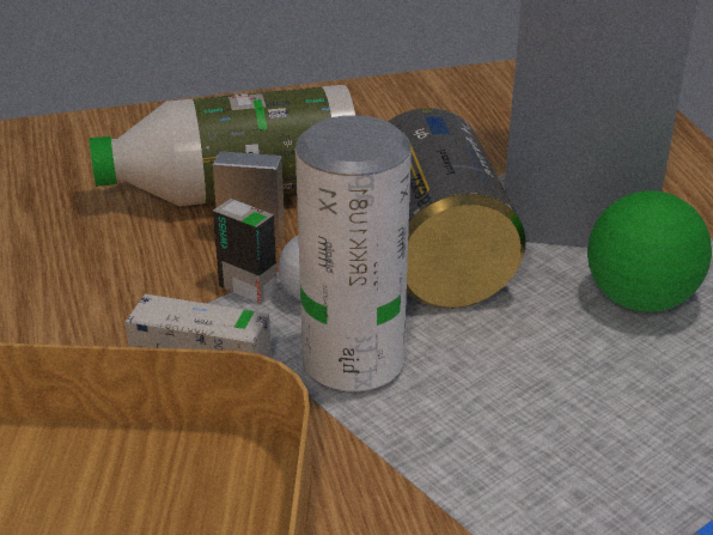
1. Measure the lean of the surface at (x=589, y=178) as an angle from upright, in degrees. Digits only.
0
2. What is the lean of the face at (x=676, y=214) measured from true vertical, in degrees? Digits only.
67
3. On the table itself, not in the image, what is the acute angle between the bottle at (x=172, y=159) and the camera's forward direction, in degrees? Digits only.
77
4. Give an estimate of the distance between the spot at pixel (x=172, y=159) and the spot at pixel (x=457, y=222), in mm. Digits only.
190
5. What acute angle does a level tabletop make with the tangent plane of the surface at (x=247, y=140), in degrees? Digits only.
56
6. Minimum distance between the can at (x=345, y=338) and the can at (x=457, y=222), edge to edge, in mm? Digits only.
23
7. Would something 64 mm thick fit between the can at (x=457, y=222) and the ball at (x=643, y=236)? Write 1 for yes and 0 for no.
0
